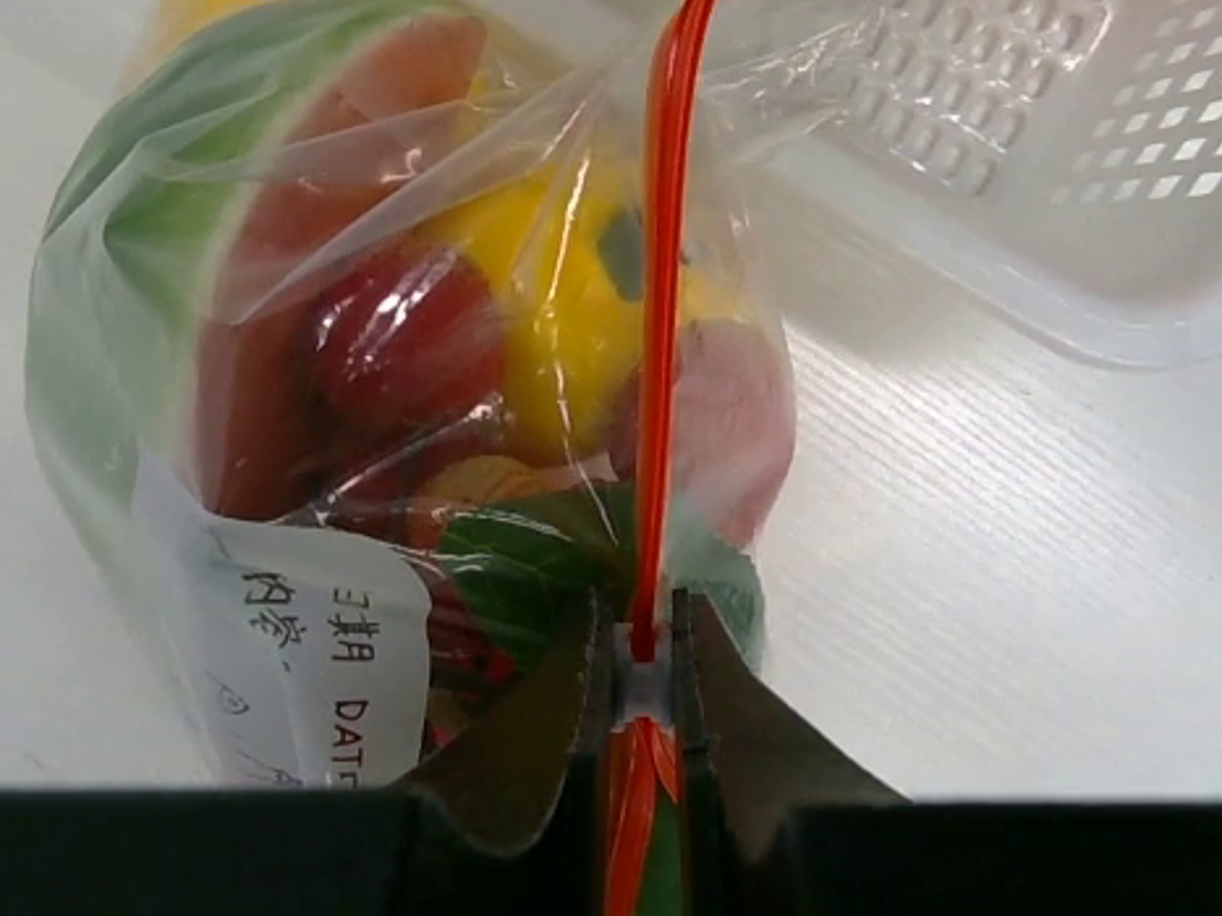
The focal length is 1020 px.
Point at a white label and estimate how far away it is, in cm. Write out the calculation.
Location: (299, 634)
Endpoints: (168, 621), (425, 621)
Size in pixels = 425 - 168 = 257 px
Actual size ≈ 3.5 cm
Depth = focal length * actual size / size in pixels = 1020 * 3.5 / 257 = 13.9 cm
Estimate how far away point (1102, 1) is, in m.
0.290
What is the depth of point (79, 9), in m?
0.293
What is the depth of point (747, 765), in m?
0.086
